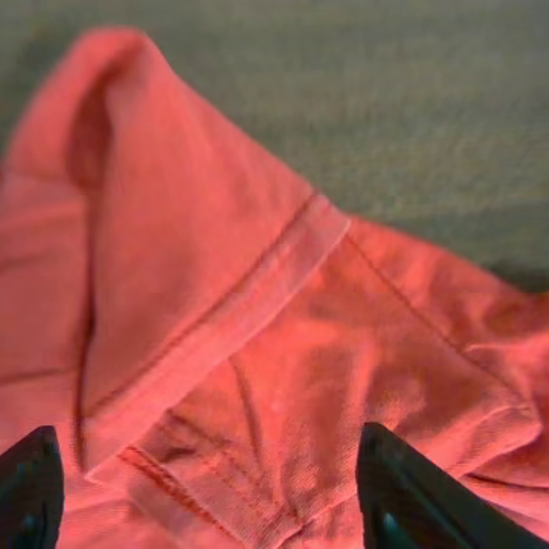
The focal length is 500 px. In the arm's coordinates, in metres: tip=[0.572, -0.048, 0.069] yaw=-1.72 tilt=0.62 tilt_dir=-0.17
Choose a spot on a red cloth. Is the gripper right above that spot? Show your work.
Red cloth: pixel (170, 311)
Going straight down, the gripper lands at: (206, 414)
Error right in the image: about -0.011 m
Error up in the image: about 0.031 m
Image right, in the arm's axes = (cos(yaw), sin(yaw)) = (cos(-1.72), sin(-1.72)) = (-0.149, -0.989)
Image up, in the arm's axes = (-sin(yaw), cos(yaw)) = (0.989, -0.149)
Move = error right * image right + error up * image up = -0.011 * (-0.149, -0.989) + 0.031 * (0.989, -0.149) = (0.032, 0.006) m
Target = tip + move = (0.572, -0.048) + (0.032, 0.006) = (0.604, -0.042) m
Length of the move = sqrt(0.032^2 + 0.006^2) = 0.033 m
Lined up (within 0.02 m)? 0.033 >= 0.02, so no
